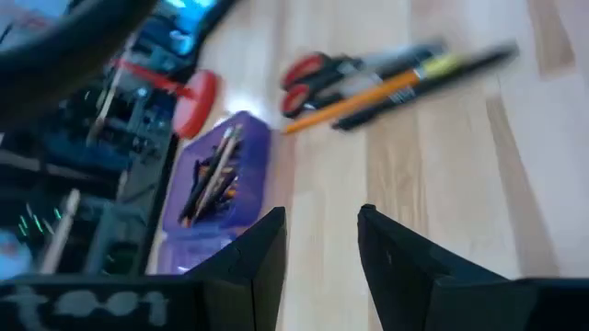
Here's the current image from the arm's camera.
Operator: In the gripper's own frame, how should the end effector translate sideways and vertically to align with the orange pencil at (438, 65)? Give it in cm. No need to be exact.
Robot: Right 9 centimeters, then up 5 centimeters.
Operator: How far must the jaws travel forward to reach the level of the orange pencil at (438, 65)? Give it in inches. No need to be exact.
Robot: Approx. 5 inches.
